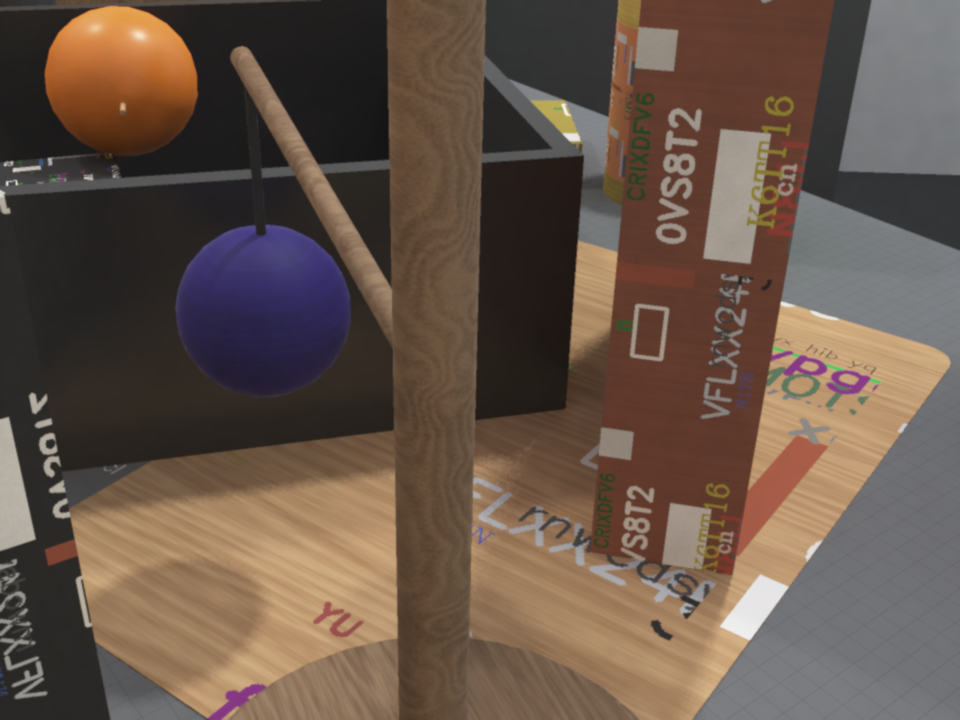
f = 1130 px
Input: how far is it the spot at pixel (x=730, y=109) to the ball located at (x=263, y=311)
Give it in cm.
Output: 15.2 cm
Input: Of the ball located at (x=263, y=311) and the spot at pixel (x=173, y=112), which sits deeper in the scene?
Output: the spot at pixel (x=173, y=112)
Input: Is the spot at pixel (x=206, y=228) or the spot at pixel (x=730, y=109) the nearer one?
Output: the spot at pixel (x=730, y=109)
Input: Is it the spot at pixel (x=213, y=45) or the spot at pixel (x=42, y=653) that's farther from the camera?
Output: the spot at pixel (x=213, y=45)
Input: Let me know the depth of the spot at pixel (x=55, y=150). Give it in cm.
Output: 68.0 cm
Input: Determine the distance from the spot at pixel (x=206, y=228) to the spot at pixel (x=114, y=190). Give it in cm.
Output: 3.6 cm
